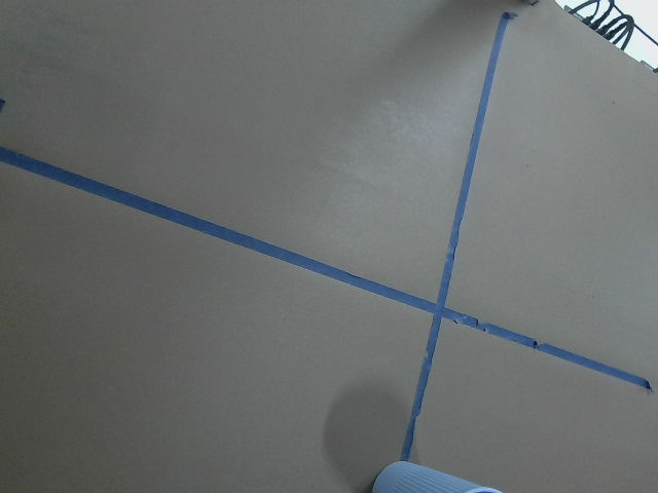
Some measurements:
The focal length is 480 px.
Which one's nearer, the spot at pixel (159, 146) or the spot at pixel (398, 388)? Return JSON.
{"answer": "spot at pixel (159, 146)"}
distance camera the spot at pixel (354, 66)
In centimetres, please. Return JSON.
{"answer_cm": 45.0}
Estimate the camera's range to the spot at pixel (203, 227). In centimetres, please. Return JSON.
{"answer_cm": 38.1}
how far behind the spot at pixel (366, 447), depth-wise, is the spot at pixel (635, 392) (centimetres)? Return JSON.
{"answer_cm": 13.8}
